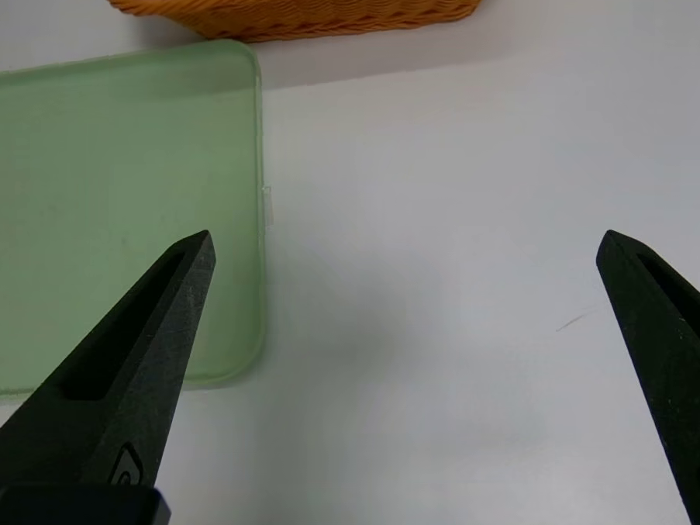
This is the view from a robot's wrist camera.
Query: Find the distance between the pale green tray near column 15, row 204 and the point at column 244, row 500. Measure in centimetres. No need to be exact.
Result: 29 centimetres
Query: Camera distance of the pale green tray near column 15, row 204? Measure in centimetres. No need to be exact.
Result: 40 centimetres
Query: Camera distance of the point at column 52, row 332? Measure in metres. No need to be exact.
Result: 0.36 metres
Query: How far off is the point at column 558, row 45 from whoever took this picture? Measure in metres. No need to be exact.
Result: 0.38 metres
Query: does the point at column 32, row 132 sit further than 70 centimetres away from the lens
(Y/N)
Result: N
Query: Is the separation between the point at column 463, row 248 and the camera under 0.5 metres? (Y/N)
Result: Y
